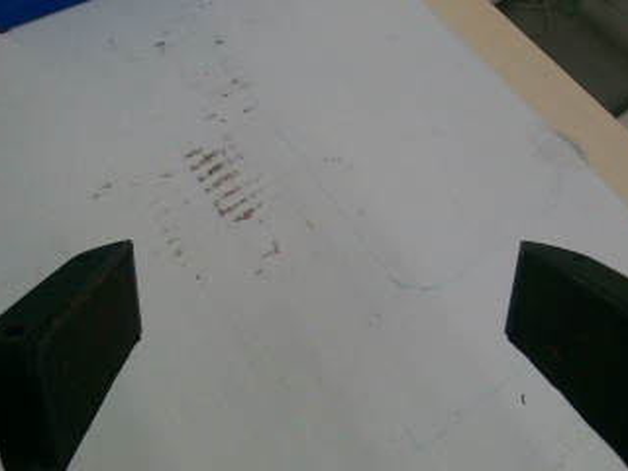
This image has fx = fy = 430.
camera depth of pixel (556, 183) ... 35.9 centimetres
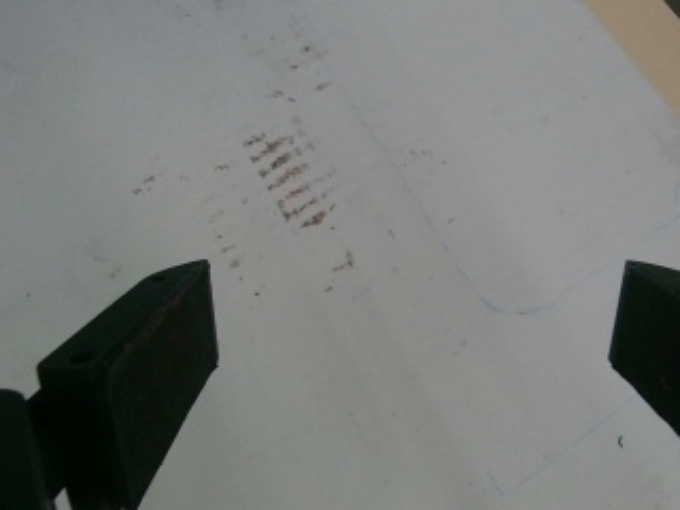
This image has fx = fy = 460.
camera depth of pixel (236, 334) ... 26.9 centimetres
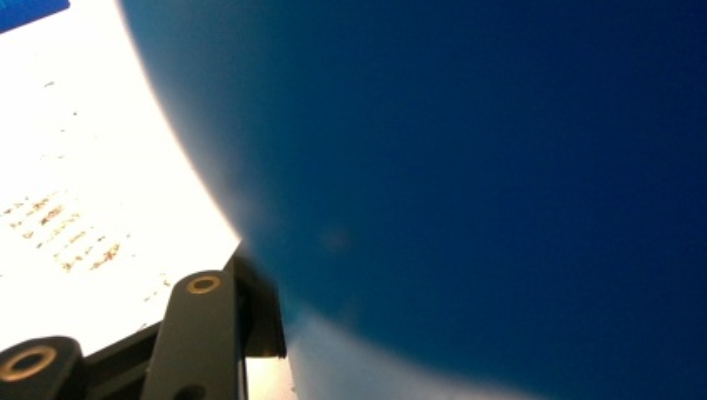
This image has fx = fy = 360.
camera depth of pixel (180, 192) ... 19.9 centimetres
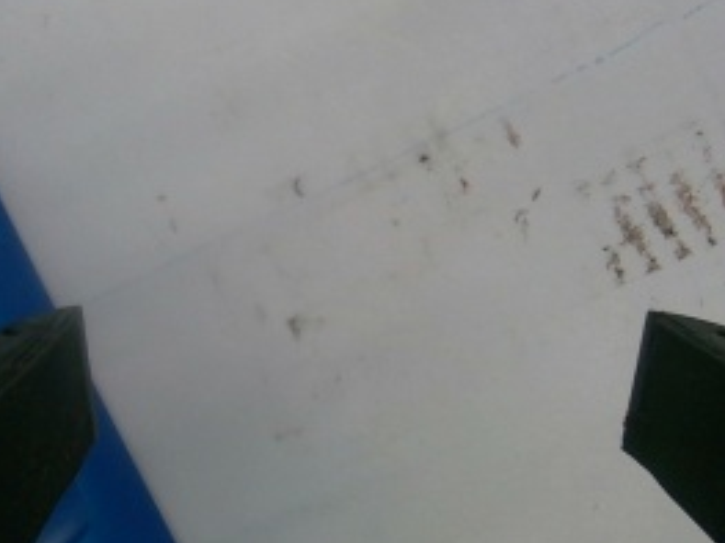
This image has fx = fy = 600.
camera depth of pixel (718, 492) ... 8.2 centimetres
